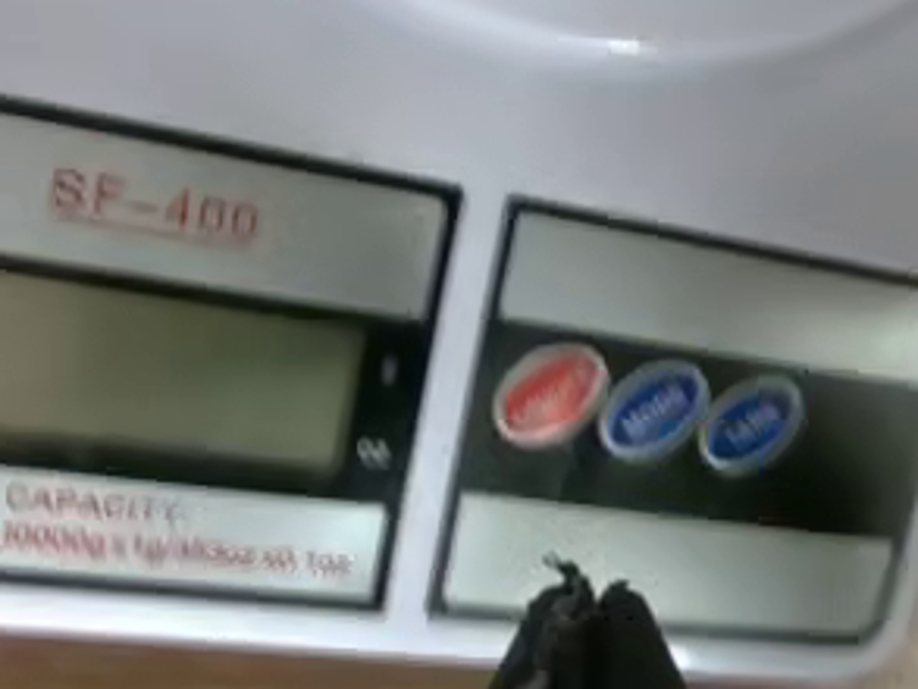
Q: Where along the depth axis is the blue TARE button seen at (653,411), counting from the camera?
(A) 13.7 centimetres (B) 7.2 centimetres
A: A
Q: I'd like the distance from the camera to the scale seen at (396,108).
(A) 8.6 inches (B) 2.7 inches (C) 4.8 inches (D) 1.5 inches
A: C
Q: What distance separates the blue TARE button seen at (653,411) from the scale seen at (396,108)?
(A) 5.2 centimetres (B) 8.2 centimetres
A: A
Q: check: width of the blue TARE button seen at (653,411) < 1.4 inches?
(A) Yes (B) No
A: A
